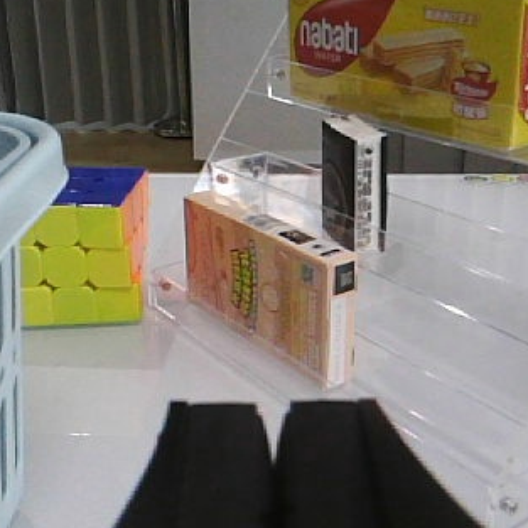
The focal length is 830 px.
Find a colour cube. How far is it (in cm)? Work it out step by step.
Pixel: (85, 250)
Edges: (84, 167), (84, 323)
Size in the image = 323 - 167 = 156 px
True size ≈ 11.5 cm
Distance = focal length · true size / size in the image = 830 · 11.5 / 156 = 61.2 cm
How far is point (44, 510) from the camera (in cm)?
40.5
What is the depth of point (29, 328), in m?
0.58
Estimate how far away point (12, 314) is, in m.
0.35
